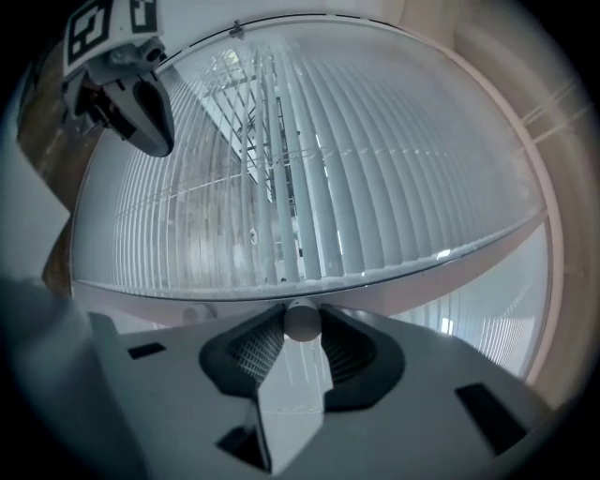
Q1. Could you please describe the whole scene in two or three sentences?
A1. A wide, fisheye view shows a gripper with dark, ridged fingers at the bottom, close to a small, rounded grey object. Beyond it is a large, shiny panel showing a pattern of pale vertical slats. Another gripper, with a black-and-white square marker on it, is visible at the upper left.

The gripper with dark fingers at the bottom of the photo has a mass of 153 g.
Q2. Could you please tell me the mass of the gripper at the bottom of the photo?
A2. The gripper at the bottom has a mass of 153 g.

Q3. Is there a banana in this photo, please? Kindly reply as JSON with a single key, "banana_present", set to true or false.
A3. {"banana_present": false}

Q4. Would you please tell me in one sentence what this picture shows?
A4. The picture shows a gripper's dark fingers near a small, rounded grey object in front of a large, shiny panel with a pattern of pale vertical slats.

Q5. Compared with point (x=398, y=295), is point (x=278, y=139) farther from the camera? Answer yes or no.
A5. Yes

